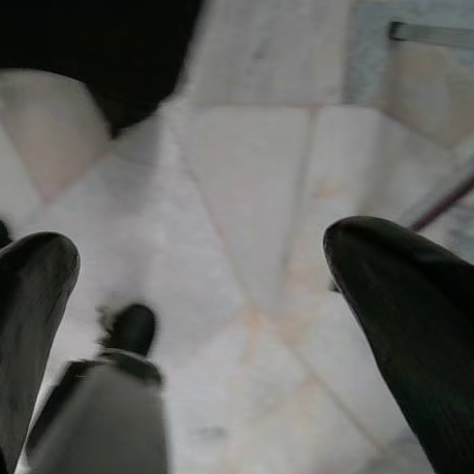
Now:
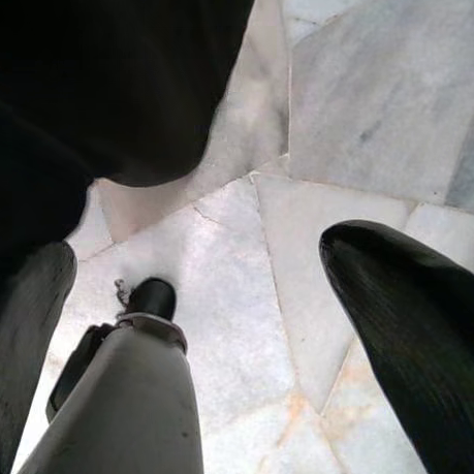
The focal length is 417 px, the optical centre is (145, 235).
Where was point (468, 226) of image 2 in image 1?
[366, 119]
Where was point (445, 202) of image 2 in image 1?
[342, 101]
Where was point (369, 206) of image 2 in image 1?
[276, 118]
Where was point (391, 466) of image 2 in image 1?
[351, 355]
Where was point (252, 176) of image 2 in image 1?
[163, 112]
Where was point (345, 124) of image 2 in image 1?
[238, 47]
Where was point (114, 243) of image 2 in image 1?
[46, 203]
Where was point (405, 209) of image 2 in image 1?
[308, 114]
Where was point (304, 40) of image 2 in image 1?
out of view
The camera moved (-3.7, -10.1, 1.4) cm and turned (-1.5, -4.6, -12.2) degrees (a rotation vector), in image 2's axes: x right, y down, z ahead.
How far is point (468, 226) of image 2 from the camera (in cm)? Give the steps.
Same point in image 1: (366, 119)
Lens distortion: small
Without the rotation = (366, 119) rotated by (1.5, 4.6, 12.2) degrees = (435, 157)
Shift in y = 157 − 226 = -69 px
Pixels from centre = 157 − 235 = -78 px
Depth = (focal length × move down − pixels from centre × move ahead) / shift = (417 × (-10.1) − (-78) × 1.4) / (-69) = (-4211.7 − (-109.2)) / (-69) = -4102.5 / (-69) = 59.5 cm
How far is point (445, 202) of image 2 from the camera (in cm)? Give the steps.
Same point in image 1: (342, 101)
Lens distortion: small
Without the rotation = (342, 101) rotated by (1.5, 4.6, 12.2) degrees = (413, 133)
Shift in y = 133 − 202 = -69 px
Pixels from centre = 133 − 235 = -102 px
Depth = (focal length × move down − pixels from centre × move ahead) / shift = (417 × (-10.1) − (-102) × 1.4) / (-69) = (-4211.7 − (-142.8)) / (-69) = -4068.9 / (-69) = 59.0 cm
